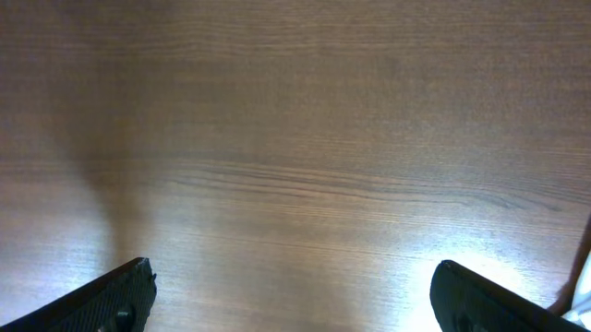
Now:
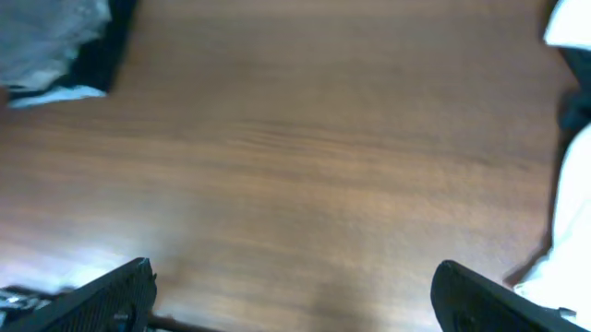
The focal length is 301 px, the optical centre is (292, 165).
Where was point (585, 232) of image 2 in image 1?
out of view
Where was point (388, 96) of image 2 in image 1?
[375, 110]
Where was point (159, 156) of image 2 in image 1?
[81, 208]
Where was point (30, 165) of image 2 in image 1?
out of view
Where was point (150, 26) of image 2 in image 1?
out of view
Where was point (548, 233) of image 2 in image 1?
[569, 286]
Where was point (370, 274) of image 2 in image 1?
out of view
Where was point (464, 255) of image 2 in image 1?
hidden
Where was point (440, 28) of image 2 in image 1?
out of view
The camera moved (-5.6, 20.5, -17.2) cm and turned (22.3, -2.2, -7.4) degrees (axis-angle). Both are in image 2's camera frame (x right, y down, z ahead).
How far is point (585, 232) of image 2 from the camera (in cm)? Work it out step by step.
Match in image 1: out of view, so can't triangulate
Estimated depth ≈ 39.9 cm
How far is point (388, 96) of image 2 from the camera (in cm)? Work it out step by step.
Match in image 1: (375, 110)
Lens distortion: small
With the camera's turn undone = (375, 110) rotated by (-22.3, 2.2, 7.4) degrees = (388, 241)
Disparity in y = 241 - 96 = 145 px
Pixels from centre = 241 - 165 = 76 px
Depth = (focal length * move down - pixels from centre * move ahead) / disparity = (301 * 20.5 - 76 * (-17.2)) / 145 = (6170.5 - (-1307.2)) / 145 = 7477.7 / 145 = 51.6 cm
